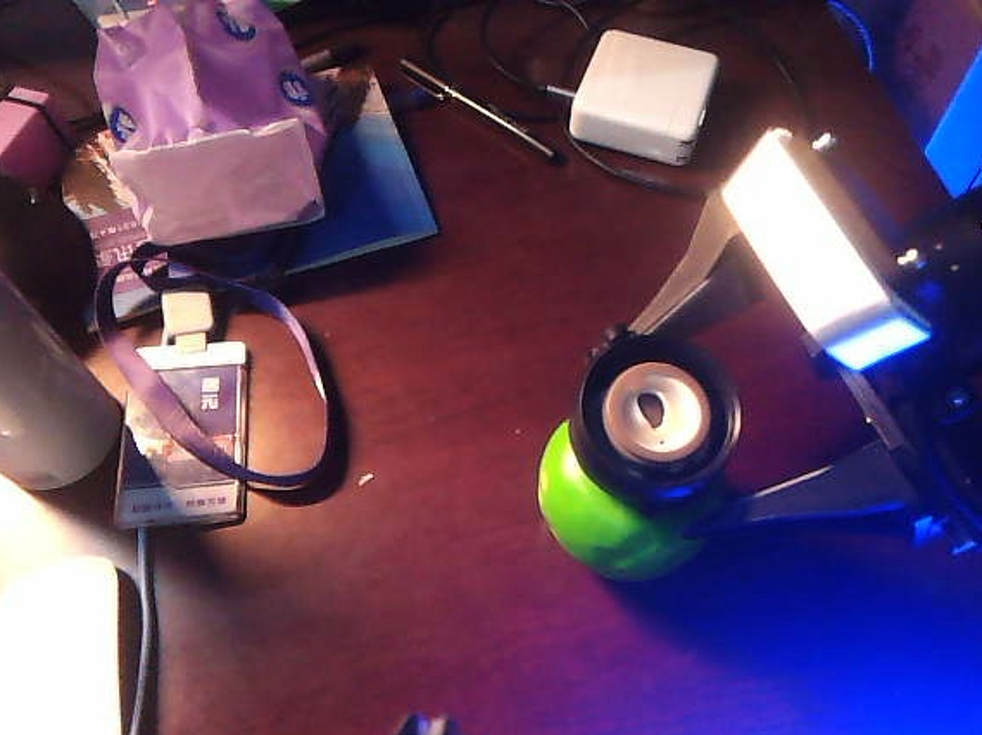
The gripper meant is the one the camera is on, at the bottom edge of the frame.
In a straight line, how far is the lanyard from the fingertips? 348 millimetres
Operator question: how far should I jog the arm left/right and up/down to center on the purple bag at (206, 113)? left by 143 millimetres, then up by 21 millimetres
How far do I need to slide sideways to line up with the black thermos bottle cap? right by 66 millimetres
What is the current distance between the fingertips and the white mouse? 321 millimetres
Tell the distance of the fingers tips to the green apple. 223 millimetres
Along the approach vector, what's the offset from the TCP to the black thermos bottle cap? 197 millimetres
